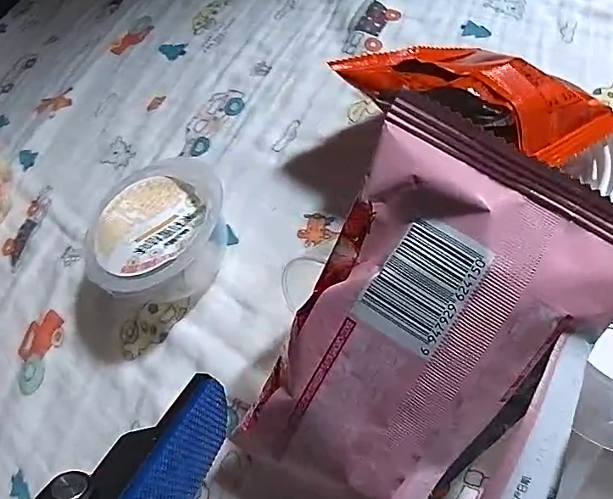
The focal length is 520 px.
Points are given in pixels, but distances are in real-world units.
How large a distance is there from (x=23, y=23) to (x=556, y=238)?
547 mm

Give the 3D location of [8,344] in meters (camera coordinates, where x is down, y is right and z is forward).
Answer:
(0.052, -0.169, 0.254)

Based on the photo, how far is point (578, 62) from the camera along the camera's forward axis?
0.753ft

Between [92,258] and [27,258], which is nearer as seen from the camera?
[92,258]

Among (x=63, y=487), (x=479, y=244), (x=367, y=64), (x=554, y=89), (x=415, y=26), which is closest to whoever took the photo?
(x=63, y=487)

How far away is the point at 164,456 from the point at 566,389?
92mm

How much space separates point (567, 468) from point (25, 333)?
0.264m

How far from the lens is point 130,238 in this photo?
21.1 centimetres

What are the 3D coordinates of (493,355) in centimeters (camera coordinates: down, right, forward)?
(2.5, 4.3, 11.5)

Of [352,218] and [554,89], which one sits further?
[554,89]

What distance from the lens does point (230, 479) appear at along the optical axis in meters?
0.183

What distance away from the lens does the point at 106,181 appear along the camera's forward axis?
291 mm

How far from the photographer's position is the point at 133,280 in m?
0.199

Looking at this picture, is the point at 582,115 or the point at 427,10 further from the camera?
the point at 427,10

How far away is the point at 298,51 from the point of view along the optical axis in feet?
0.971

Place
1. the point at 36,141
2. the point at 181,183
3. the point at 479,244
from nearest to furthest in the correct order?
the point at 479,244 < the point at 181,183 < the point at 36,141

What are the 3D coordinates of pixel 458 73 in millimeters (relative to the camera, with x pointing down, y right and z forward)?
(-62, 52, 171)

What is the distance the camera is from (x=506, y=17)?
261 millimetres

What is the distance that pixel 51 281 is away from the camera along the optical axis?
266 mm

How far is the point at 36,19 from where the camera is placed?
1.490 feet

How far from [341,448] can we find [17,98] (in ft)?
1.361

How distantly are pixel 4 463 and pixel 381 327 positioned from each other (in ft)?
0.722

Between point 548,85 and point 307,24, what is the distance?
188mm
